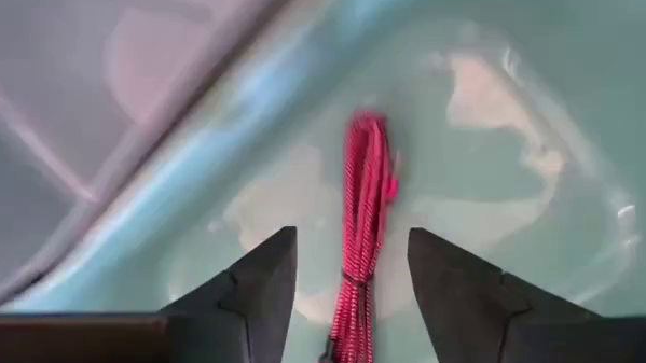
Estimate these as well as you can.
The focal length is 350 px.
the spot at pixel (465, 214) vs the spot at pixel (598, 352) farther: The spot at pixel (465, 214).
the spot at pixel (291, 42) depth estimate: 16.5 cm.
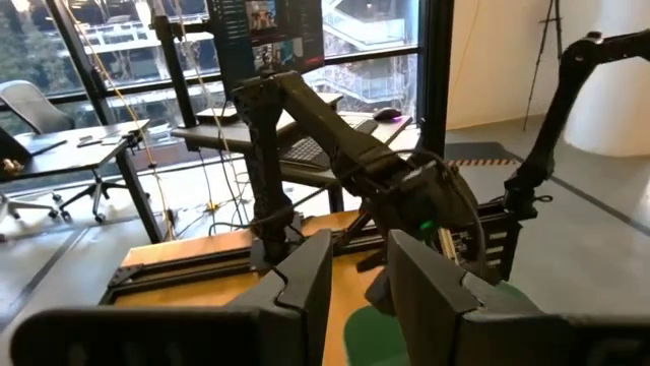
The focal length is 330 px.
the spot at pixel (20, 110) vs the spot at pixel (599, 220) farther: The spot at pixel (20, 110).
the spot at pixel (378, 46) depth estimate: 339.3 cm.
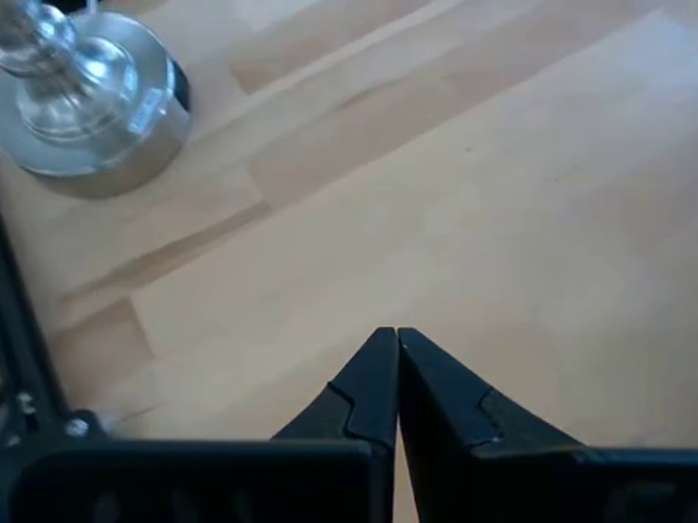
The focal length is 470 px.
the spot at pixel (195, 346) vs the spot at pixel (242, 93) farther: The spot at pixel (242, 93).
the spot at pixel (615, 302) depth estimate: 29.4 cm.
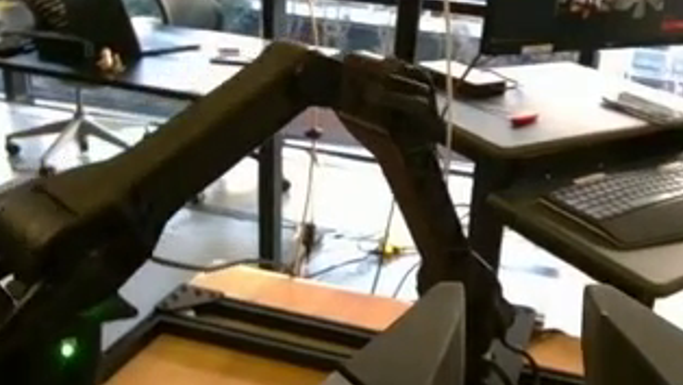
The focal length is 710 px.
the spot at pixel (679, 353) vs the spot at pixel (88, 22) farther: The spot at pixel (88, 22).
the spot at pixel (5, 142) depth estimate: 382.1 cm.
